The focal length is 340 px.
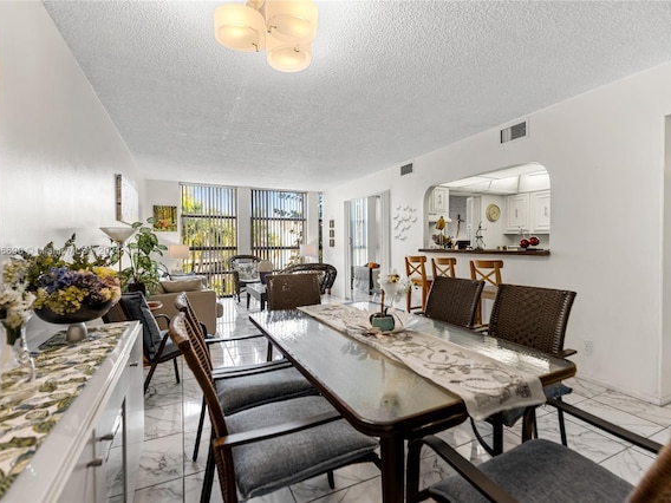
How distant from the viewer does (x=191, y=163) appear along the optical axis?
18.6 ft

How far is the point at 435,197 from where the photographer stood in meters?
5.87

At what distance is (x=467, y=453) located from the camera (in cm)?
197

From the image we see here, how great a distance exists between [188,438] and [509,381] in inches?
79.8

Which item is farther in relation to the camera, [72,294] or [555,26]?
[555,26]

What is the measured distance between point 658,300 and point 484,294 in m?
1.38

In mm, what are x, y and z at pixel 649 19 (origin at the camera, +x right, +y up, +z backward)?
(1879, 1390, -1956)

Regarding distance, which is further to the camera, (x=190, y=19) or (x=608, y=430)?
(x=190, y=19)

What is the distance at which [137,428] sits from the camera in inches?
69.3

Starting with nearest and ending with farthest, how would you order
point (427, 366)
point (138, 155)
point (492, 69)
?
point (427, 366)
point (492, 69)
point (138, 155)

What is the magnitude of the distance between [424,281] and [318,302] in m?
1.88

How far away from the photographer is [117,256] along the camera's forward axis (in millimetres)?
3346

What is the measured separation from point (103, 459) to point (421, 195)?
4676 millimetres

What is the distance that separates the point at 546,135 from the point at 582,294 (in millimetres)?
1565

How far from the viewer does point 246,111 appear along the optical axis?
3.42m

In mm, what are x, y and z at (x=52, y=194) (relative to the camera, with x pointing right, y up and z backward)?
(-1657, 336, -2046)

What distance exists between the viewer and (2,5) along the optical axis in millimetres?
1506

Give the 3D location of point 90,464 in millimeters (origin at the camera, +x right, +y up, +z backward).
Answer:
(-678, -591, -963)

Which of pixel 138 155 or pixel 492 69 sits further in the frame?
pixel 138 155

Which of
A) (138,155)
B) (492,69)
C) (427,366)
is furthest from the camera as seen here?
(138,155)

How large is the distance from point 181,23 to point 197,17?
5.1 inches

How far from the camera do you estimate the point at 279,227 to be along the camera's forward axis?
8.75 meters

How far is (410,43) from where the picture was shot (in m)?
2.22
